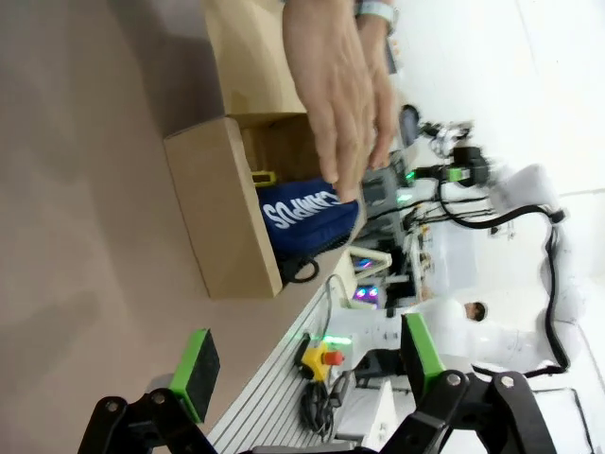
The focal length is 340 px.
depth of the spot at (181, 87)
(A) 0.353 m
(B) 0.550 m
(A)

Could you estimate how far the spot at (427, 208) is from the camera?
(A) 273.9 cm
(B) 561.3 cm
(A)

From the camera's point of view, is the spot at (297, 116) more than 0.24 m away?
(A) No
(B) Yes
(B)

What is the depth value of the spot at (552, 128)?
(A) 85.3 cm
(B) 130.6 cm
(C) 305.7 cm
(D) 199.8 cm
(C)

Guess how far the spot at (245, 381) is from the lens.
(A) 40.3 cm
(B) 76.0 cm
(A)

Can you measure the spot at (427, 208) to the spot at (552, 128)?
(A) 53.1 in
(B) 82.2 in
(B)

